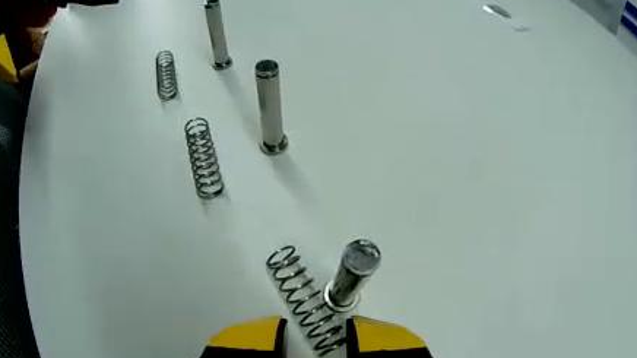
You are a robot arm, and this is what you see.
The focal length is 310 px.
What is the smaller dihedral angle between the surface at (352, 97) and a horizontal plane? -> 0°.
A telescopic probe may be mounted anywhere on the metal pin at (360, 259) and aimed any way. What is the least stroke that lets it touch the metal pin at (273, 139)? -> 8.3 centimetres.
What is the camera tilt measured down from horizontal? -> 56°.
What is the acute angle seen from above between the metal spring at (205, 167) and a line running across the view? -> 67°.
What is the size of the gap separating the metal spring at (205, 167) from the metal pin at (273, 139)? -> 2.6 centimetres.
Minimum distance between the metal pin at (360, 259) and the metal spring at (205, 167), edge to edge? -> 7.6 centimetres.
